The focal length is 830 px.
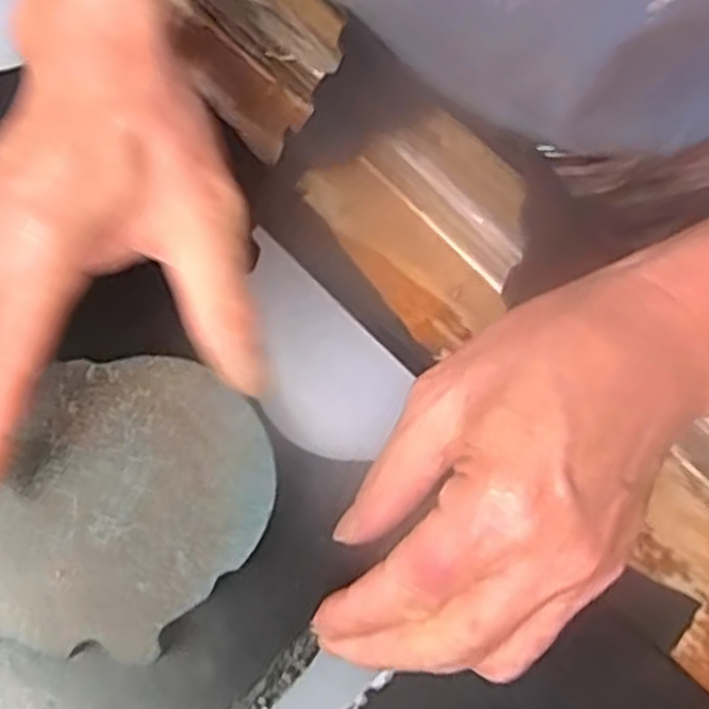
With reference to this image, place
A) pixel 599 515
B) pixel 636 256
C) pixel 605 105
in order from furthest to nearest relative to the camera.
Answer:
pixel 605 105 > pixel 636 256 > pixel 599 515

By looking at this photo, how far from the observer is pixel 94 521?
282 millimetres

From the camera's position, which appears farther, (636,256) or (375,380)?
(375,380)

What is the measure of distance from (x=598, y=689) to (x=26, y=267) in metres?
0.257

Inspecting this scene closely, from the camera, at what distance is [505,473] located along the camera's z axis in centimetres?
24.1

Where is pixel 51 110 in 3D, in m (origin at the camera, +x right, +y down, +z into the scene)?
(-0.099, -0.080, 0.261)

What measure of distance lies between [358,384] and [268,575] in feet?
0.278

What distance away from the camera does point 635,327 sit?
261mm

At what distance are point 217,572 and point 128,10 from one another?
0.192m

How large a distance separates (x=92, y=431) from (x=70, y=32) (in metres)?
0.137

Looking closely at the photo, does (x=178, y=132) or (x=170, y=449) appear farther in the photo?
(x=170, y=449)

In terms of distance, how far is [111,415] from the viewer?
29.2 cm

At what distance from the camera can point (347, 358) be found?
34.6cm

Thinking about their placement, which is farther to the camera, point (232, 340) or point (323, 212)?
point (323, 212)

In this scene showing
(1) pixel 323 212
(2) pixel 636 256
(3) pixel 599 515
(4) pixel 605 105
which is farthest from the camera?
(1) pixel 323 212

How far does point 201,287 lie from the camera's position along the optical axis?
0.267 m

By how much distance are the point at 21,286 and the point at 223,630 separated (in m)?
0.144

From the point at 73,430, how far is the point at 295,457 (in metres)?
0.084

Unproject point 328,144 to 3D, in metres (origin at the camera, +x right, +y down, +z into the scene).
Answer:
(-0.014, -0.098, 0.393)

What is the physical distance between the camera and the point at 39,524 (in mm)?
278

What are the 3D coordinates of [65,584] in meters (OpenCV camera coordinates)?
(-0.100, 0.079, 0.275)

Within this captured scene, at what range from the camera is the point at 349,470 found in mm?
316

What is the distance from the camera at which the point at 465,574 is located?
0.822ft
